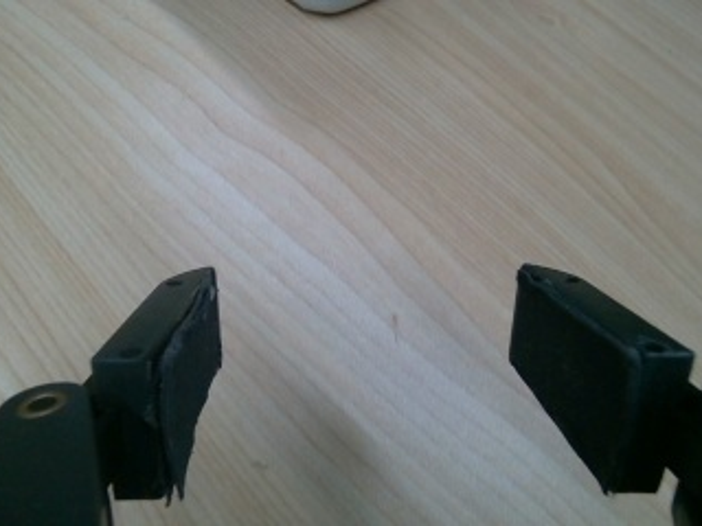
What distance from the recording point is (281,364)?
0.481 feet

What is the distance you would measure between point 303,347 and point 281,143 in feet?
0.265

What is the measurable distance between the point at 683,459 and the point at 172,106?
0.181 meters

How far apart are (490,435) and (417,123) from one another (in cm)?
12.7

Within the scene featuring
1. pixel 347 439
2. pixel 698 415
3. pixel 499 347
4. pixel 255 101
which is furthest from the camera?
pixel 255 101

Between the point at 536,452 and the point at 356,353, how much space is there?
66 mm

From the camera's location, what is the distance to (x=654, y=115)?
0.249 metres

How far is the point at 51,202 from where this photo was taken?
15.0cm

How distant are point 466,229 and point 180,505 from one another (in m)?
0.134

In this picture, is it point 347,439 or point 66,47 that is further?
point 66,47

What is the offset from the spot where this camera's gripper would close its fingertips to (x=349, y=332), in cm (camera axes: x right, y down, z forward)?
(-0.4, 1.6, 4.4)

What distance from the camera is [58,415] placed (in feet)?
0.192

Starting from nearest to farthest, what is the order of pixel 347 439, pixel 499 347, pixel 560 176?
pixel 347 439
pixel 499 347
pixel 560 176

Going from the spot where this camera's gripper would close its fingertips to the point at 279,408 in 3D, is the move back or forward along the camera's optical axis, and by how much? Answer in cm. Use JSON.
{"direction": "forward", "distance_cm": 2.8}

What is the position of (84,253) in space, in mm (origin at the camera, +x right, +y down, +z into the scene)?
(-84, -3, 146)

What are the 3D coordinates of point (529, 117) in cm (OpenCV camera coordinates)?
(8.3, -6.8, 22.5)

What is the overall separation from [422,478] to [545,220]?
0.378ft

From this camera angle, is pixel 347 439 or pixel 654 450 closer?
pixel 654 450

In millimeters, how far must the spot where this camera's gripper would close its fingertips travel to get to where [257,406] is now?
54

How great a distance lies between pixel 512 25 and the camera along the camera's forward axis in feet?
0.836

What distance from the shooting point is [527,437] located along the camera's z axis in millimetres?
156

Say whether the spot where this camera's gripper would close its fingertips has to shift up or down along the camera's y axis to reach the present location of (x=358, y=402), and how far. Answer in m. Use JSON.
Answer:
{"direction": "down", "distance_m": 0.037}

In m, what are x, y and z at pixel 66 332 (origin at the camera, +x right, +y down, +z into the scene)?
(-0.083, 0.020, 0.135)

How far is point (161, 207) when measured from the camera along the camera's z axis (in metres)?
0.159

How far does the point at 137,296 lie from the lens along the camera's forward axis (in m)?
0.144

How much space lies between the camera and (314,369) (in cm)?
14.9

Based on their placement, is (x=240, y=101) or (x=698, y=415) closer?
(x=698, y=415)
